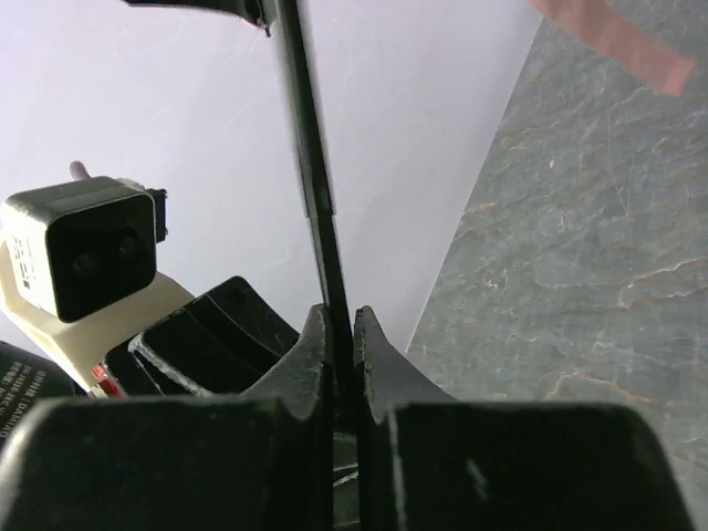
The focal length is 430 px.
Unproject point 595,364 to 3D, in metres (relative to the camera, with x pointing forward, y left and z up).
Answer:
(0.340, -0.192, -0.077)

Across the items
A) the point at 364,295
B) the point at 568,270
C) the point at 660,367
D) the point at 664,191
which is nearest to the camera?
the point at 660,367

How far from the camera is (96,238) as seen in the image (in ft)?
0.483

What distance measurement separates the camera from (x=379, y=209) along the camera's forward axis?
66.6 centimetres

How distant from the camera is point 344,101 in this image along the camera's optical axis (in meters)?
0.626

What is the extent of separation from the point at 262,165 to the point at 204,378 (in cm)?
51.0

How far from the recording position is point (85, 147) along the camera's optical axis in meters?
0.548

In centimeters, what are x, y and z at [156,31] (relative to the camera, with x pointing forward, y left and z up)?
(55.0, 25.1, 30.2)

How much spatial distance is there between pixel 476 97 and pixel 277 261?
1.307 feet

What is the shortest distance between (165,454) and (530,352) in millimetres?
424

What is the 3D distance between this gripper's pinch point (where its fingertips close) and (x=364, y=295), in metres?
0.535

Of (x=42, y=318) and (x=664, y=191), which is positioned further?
(x=664, y=191)

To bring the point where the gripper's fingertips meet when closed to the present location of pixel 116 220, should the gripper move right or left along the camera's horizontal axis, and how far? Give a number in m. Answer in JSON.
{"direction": "left", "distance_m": 0.081}

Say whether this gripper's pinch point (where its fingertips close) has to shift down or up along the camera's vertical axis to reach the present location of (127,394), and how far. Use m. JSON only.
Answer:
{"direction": "down", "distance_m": 0.023}

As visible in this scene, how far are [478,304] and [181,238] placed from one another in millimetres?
403

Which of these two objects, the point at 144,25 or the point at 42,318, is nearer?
the point at 42,318

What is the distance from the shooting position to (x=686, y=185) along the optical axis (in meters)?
0.324

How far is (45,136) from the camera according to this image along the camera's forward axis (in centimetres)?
53.4

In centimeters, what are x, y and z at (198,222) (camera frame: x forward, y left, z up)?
(60.2, 21.4, 6.2)

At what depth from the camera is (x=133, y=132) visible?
56.1 cm

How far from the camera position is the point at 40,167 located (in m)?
0.538

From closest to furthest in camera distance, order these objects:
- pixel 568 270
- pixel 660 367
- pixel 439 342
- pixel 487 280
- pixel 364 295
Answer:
pixel 660 367, pixel 568 270, pixel 487 280, pixel 439 342, pixel 364 295

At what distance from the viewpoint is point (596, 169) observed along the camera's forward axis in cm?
41.3

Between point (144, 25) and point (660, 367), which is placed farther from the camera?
point (144, 25)

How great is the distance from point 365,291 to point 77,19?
0.518 m

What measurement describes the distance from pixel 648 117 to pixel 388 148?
0.347 metres

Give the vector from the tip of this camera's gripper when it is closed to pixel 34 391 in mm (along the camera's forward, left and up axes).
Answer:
(29, 130, -34)
